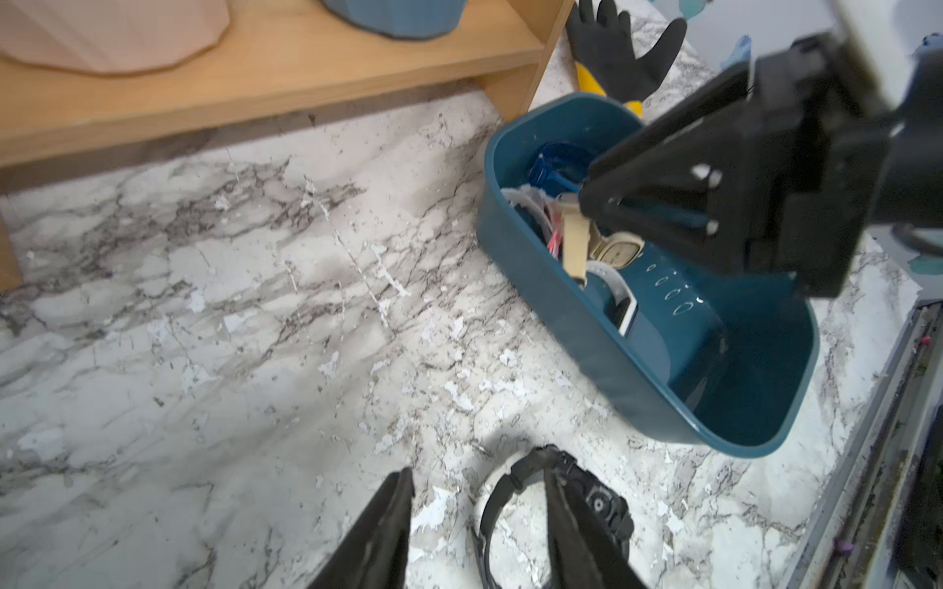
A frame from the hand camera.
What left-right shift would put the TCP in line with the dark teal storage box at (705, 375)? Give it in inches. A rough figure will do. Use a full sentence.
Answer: The horizontal offset in the image from the tool tip to the dark teal storage box at (705, 375) is 7 inches right.
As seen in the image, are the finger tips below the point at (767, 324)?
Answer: Yes.
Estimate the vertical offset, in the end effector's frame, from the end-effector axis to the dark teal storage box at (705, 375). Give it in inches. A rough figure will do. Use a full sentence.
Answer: In the end effector's frame, the vertical correction needed to align with the dark teal storage box at (705, 375) is 3 inches down.
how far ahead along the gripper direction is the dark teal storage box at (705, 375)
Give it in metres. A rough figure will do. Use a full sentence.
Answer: To be level with the dark teal storage box at (705, 375), the gripper must still advance 0.15 metres.
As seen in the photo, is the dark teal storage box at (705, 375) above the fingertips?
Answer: Yes.
